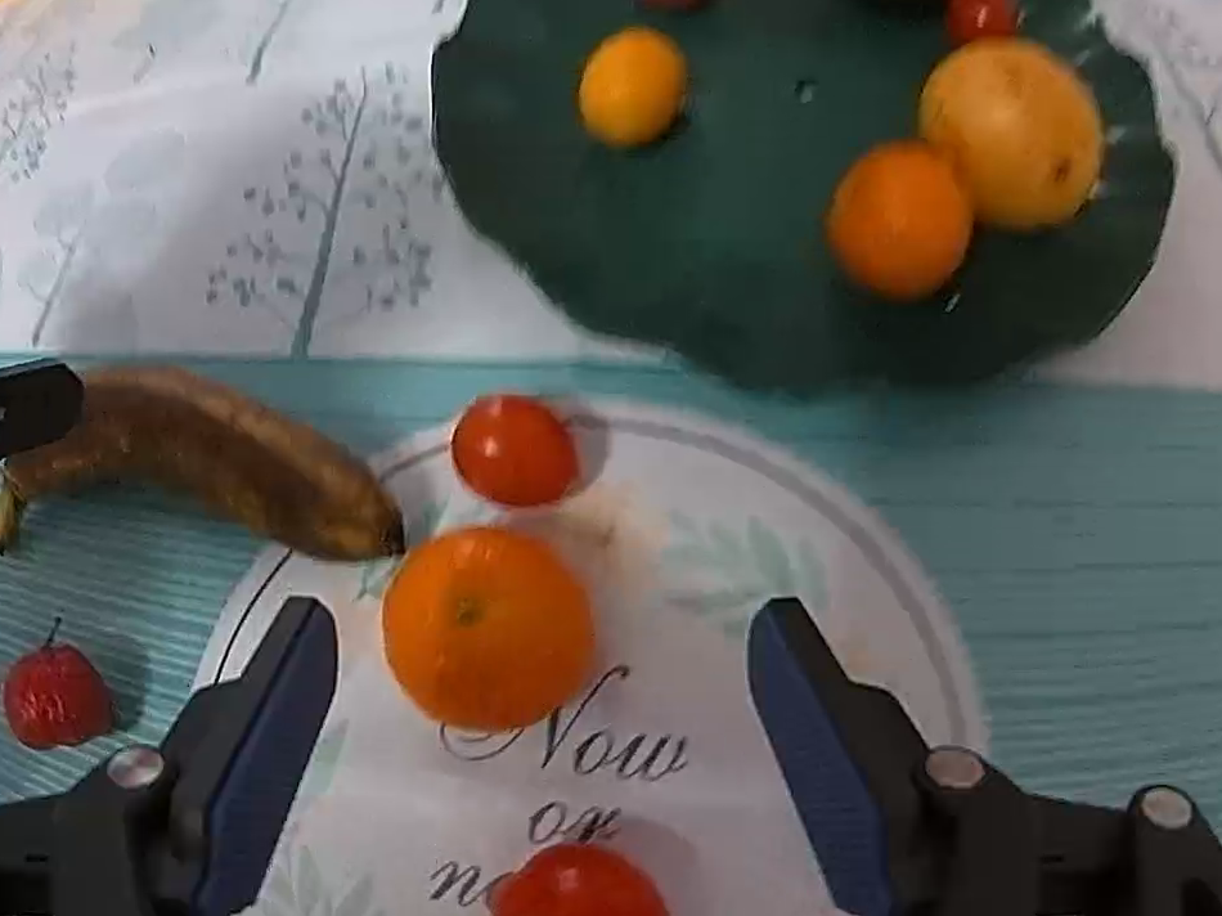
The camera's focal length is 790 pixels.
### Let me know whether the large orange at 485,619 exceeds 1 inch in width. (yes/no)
yes

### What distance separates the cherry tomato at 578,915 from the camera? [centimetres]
about 13.1 centimetres

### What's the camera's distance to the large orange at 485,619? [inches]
about 6.0 inches

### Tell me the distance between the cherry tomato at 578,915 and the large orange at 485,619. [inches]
about 2.5 inches

